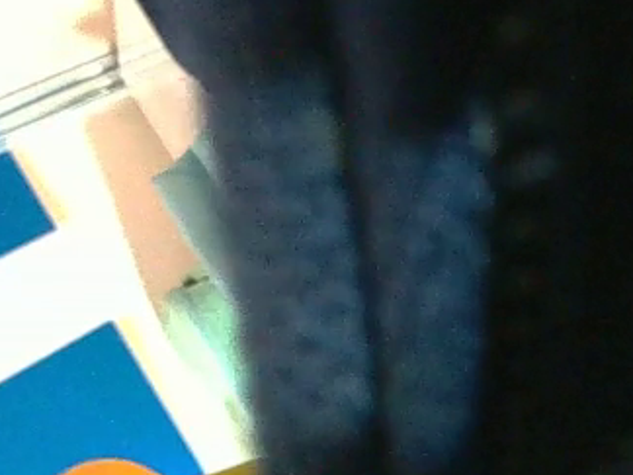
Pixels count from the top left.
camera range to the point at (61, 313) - 0.800 metres
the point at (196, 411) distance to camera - 0.799 metres
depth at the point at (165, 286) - 0.825 metres
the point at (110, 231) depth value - 0.830 metres
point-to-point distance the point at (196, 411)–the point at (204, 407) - 0.008 metres
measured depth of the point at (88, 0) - 0.734 metres
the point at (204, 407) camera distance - 0.801 metres
